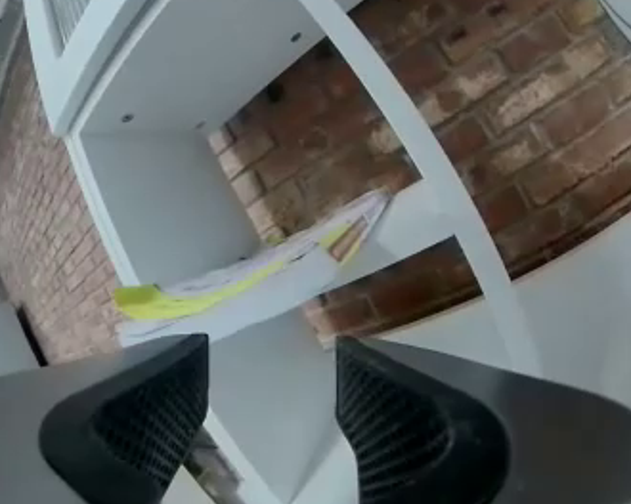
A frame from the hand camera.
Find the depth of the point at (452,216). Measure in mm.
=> 141 mm
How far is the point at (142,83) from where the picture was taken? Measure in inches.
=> 8.7 in
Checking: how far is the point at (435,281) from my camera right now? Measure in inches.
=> 18.2 in
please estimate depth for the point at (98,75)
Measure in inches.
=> 7.6 in
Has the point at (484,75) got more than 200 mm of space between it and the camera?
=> yes
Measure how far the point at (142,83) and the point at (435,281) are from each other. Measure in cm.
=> 48.4 cm
